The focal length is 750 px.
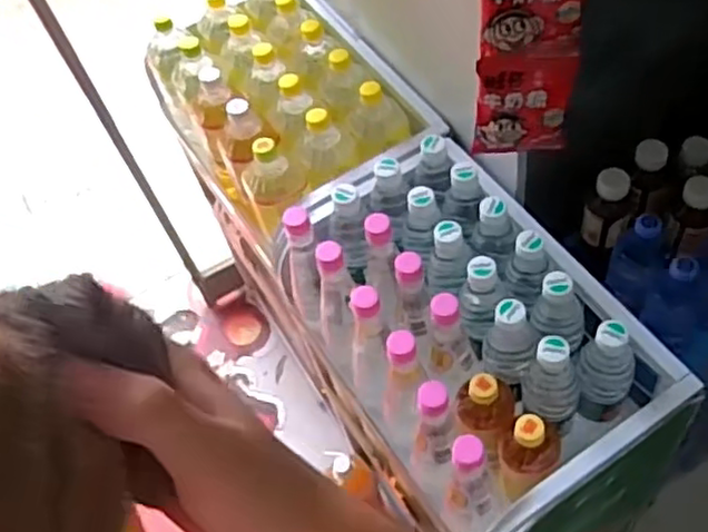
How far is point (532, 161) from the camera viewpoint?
107.9 cm

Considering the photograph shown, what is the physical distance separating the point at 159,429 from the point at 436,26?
0.96 metres

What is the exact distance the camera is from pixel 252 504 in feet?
0.85

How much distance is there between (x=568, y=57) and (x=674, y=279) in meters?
0.31

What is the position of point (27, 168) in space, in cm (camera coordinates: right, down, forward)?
(-98.9, -29.5, 240.3)

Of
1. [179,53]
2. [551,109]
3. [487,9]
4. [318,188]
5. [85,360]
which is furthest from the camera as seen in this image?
[179,53]

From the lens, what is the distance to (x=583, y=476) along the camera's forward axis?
0.74 m

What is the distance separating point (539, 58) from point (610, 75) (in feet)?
0.98

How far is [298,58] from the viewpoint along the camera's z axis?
45.49 inches

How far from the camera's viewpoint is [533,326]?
84.7 cm

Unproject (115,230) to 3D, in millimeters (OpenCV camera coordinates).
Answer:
(-635, -92, 2083)

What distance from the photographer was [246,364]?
1774 mm

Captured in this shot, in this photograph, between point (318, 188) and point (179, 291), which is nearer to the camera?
point (318, 188)

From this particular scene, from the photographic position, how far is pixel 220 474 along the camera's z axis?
0.825 feet

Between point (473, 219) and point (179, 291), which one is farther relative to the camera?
point (179, 291)

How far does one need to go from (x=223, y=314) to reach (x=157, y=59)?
0.79m

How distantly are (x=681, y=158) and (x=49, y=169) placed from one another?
1.93 metres

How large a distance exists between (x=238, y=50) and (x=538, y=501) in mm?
787

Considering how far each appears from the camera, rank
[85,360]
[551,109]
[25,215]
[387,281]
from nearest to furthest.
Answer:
[85,360], [551,109], [387,281], [25,215]

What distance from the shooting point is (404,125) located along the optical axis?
3.497ft

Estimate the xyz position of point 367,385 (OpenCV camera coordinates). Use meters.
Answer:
(0.018, 0.150, 0.932)

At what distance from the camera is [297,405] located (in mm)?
1688

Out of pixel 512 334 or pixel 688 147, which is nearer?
pixel 512 334
